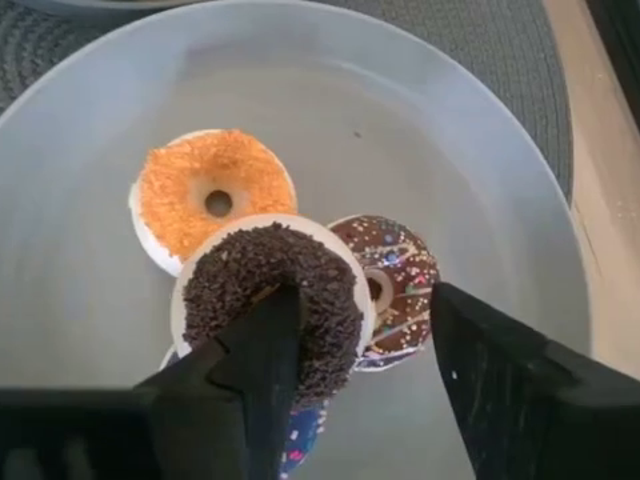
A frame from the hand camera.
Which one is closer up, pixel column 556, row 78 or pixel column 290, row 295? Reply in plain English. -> That would be pixel column 290, row 295.
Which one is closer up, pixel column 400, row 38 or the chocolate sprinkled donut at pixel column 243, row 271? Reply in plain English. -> That would be the chocolate sprinkled donut at pixel column 243, row 271.
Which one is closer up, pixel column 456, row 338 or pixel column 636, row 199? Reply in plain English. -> That would be pixel column 456, row 338.
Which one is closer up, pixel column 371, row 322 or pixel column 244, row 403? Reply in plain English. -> That would be pixel column 244, row 403.
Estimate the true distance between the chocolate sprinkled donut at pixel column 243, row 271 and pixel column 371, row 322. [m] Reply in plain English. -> I'd say 0.032m.
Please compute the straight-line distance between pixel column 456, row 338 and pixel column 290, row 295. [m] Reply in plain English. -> About 0.037m apart.
